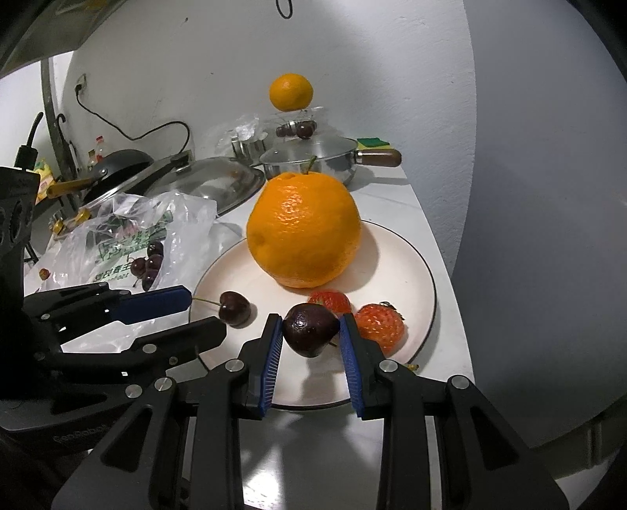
For a two-finger grasp, how wide is the loose cherry near (x=235, y=309)? Answer: Probably around 2.6 cm.
For a two-finger grasp, how wide is the dark cherry near (x=309, y=329)? Answer: Probably around 2.6 cm.
What's the as-the-crow-flies distance from the loose cherry near (x=235, y=309) to the plate near (x=415, y=275)? Answer: It's about 14.1 cm.
Find the distance between the dark cherry near (x=309, y=329) and the camera. Answer: About 11.1 cm from the camera.
